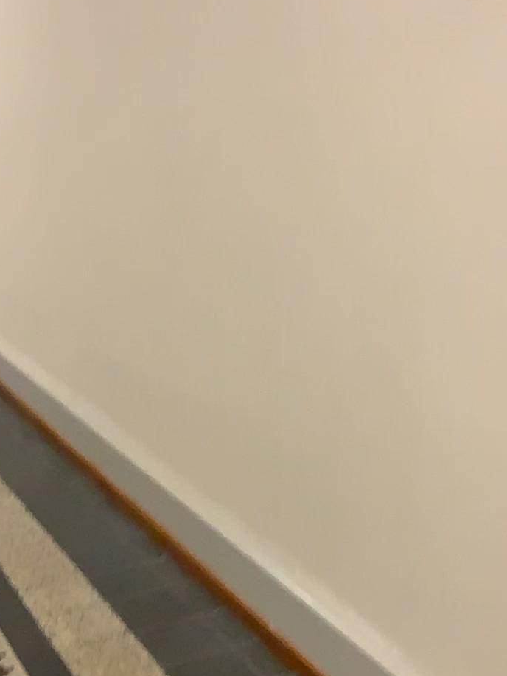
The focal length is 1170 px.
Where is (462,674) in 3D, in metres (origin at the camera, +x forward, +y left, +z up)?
(2.20, -0.40, -0.64)

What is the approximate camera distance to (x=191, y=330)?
327 centimetres

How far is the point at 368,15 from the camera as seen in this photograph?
2259mm

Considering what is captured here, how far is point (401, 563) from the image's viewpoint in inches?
93.0

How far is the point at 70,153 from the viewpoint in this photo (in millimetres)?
4109

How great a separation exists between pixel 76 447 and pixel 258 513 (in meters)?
1.61

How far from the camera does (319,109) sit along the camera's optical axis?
2.48 meters

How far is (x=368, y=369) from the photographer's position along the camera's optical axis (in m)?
2.40

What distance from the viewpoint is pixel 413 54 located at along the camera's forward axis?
84.1 inches

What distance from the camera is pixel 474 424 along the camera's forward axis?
208cm

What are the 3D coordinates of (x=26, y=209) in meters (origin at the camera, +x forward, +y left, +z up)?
(4.71, 0.91, 0.51)

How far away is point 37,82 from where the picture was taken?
174 inches

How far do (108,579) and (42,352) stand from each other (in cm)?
168

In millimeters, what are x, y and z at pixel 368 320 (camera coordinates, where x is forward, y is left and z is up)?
(2381, -233, 36)
